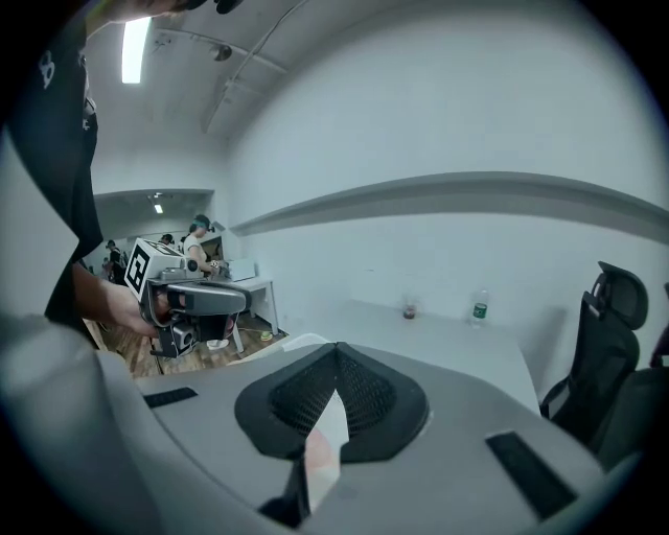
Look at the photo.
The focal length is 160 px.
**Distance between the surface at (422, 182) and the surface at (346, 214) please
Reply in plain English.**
approx 0.524 m

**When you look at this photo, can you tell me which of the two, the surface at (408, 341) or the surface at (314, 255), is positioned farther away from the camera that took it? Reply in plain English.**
the surface at (314, 255)

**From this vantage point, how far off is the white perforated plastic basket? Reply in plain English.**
This image doesn't seem to have a white perforated plastic basket in it.

